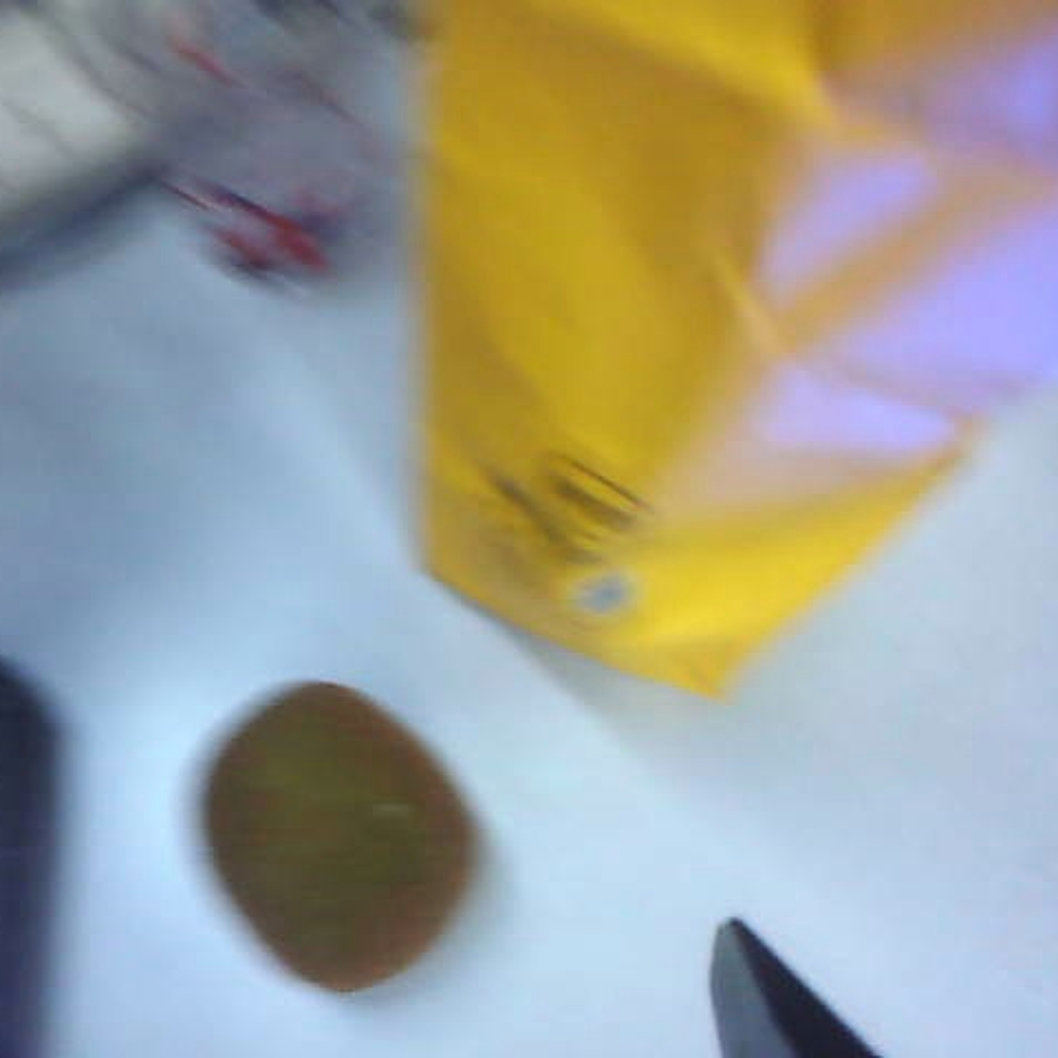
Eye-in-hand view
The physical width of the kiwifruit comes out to 0.067 m.
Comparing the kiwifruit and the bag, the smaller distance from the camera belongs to the bag.
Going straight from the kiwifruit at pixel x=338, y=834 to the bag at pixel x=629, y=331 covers 0.132 m.
